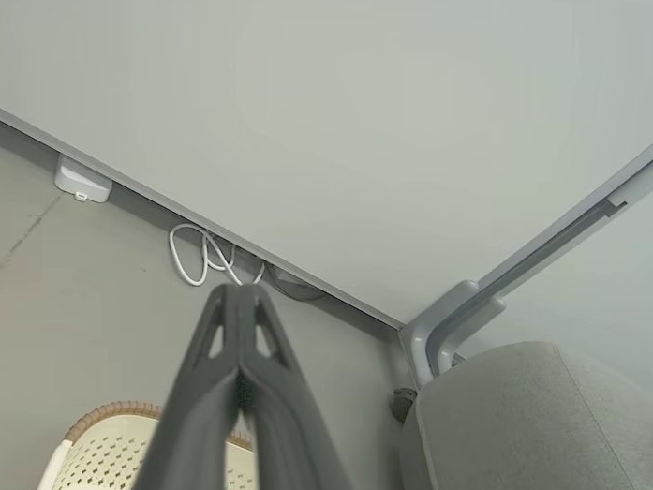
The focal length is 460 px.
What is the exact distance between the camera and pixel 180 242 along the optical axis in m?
0.827

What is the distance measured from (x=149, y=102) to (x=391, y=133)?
1.218 ft

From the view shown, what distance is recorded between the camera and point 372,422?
0.832 meters

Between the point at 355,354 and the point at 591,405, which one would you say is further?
the point at 355,354

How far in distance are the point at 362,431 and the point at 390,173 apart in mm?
441

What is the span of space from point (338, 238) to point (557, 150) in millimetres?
366

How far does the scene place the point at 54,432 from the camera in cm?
46.2

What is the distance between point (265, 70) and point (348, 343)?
0.555m

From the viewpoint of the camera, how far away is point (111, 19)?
1.956 feet

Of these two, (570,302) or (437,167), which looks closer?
(437,167)

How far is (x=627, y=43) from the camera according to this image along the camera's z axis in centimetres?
68.5

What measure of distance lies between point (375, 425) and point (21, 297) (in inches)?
24.45

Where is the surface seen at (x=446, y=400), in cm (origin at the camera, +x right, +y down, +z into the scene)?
(17.5, 23.1, 70.2)

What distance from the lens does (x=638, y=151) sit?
30.91 inches

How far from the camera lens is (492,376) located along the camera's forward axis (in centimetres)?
67.1

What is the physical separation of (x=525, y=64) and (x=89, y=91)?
2.058 ft

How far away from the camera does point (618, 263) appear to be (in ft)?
3.005

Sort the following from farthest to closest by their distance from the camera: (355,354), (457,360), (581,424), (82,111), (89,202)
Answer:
1. (457,360)
2. (355,354)
3. (89,202)
4. (82,111)
5. (581,424)

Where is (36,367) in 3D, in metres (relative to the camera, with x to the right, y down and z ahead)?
(-0.349, 0.148, 0.497)

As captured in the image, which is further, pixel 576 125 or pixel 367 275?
pixel 367 275

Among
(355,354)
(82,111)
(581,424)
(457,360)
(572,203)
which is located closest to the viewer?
(581,424)

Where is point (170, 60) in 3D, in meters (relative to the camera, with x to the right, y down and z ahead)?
(-0.223, -0.266, 0.638)

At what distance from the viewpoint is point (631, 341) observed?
104.1 cm
